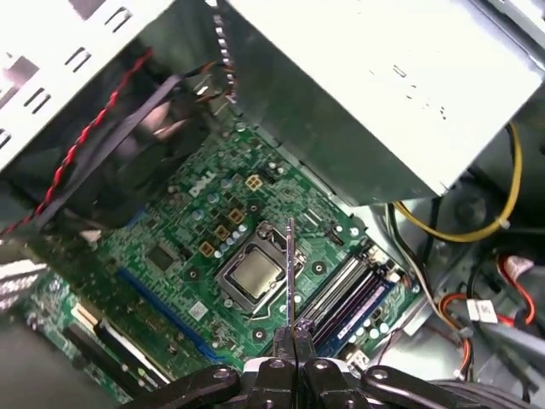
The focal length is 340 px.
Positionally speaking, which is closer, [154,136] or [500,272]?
[154,136]

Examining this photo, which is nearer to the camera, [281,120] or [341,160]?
[341,160]

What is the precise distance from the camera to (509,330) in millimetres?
203

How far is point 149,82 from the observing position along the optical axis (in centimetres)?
14.8

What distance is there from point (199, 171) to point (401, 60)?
0.185m

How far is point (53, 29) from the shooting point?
29.4cm

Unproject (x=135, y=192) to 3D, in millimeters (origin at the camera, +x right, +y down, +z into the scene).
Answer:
(-90, -11, 224)

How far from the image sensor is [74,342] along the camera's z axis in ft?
0.892

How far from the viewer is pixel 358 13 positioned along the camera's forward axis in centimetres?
15.0

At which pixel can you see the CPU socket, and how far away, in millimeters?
[253, 277], 279 millimeters

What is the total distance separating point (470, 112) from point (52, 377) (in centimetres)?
32.5

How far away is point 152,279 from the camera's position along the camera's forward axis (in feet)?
0.928

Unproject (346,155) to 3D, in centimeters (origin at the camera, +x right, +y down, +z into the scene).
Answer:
(4.4, -3.1, 19.8)

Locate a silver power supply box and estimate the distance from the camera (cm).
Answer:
(383, 94), 14.9 cm

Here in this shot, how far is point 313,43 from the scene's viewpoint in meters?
0.149

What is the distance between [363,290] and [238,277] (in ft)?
0.338

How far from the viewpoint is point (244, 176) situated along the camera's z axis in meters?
0.288

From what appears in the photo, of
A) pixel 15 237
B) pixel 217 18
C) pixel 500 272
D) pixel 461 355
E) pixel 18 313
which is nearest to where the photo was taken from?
pixel 217 18

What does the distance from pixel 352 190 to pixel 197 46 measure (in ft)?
0.469
